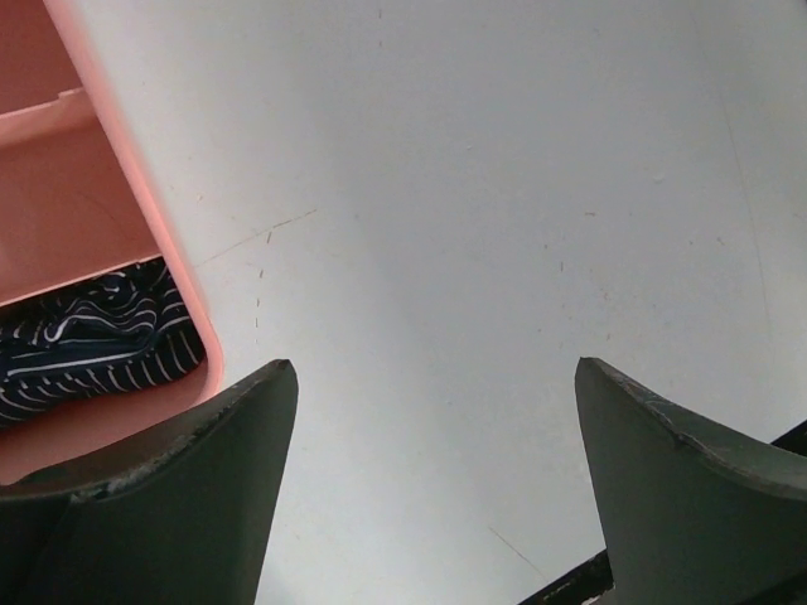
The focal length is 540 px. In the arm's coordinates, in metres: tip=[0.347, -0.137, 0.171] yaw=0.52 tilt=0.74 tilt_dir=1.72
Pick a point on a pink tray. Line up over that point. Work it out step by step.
Pink tray: pixel (3, 202)
Spot straight below the gripper: (346, 285)
Error right in the image ≈ -0.152 m
Error up in the image ≈ 0.048 m
Image right, in the arm's axes = (cos(yaw), sin(yaw)) = (cos(0.52), sin(0.52)) = (0.868, 0.497)
Image up, in the arm's axes = (-sin(yaw), cos(yaw)) = (-0.497, 0.868)
Move = error right * image right + error up * image up = -0.152 * (0.868, 0.497) + 0.048 * (-0.497, 0.868) = (-0.156, -0.034) m
New position = tip + move = (0.347, -0.137) + (-0.156, -0.034) = (0.191, -0.171) m
Length of the move = sqrt((-0.156)^2 + (-0.034)^2) = 0.160 m
Lined up already (within 0.02 m)? 0.160 >= 0.02, so no
